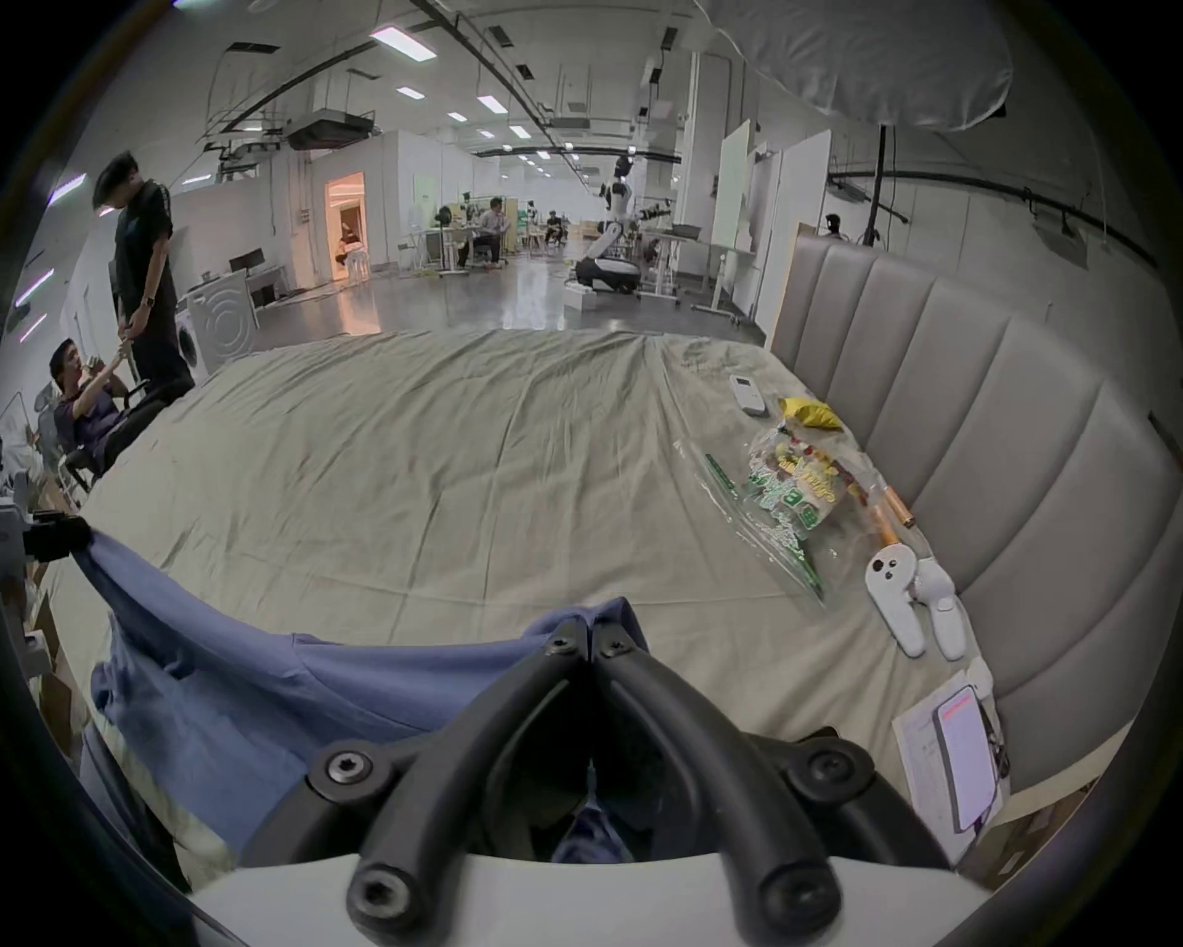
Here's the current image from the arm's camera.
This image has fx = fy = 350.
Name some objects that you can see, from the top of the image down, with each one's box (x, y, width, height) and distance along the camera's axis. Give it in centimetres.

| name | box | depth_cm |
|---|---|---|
| whiteboard | [407, 174, 33, 56] | 491.2 |
| white remote control | [729, 375, 39, 42] | 60.9 |
| yellow snack packet | [778, 397, 64, 33] | 54.2 |
| clear plastic snack bag | [674, 424, 205, 179] | 34.2 |

